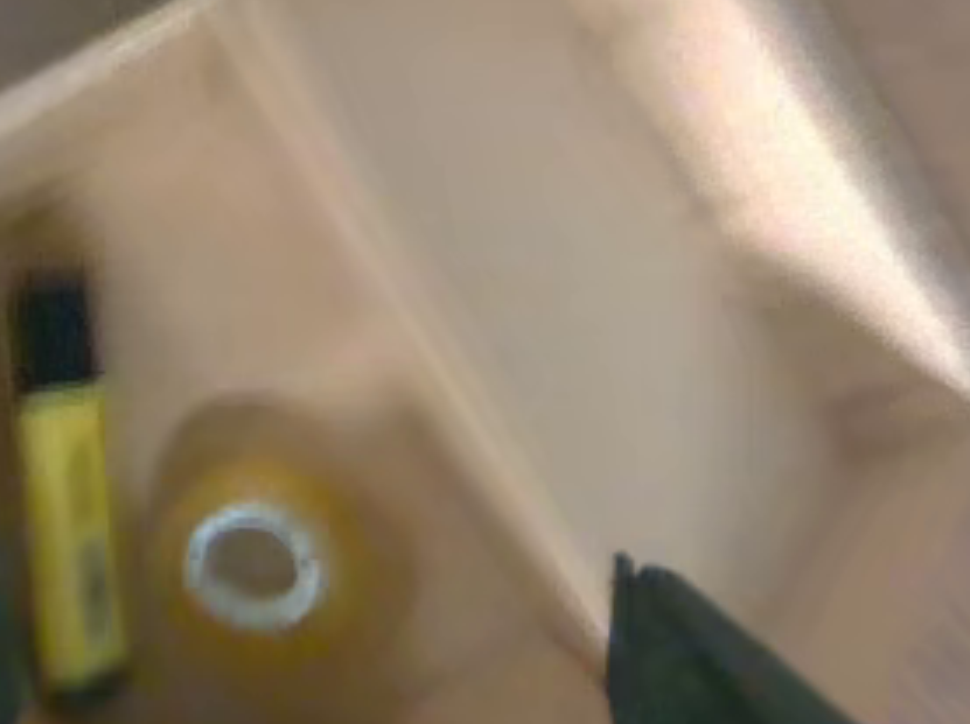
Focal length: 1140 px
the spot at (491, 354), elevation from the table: 9 centimetres
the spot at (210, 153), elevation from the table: 0 centimetres
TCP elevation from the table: 22 centimetres
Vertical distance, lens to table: 32 centimetres
